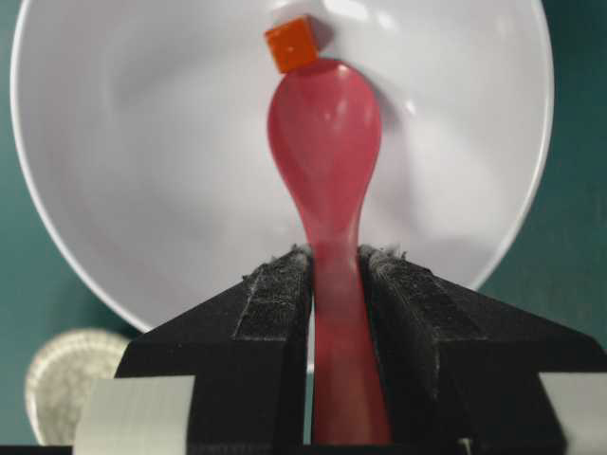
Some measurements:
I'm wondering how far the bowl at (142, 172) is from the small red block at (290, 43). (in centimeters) 7 cm
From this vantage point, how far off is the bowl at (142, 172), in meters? 0.22 m
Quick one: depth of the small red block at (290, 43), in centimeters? 20 cm
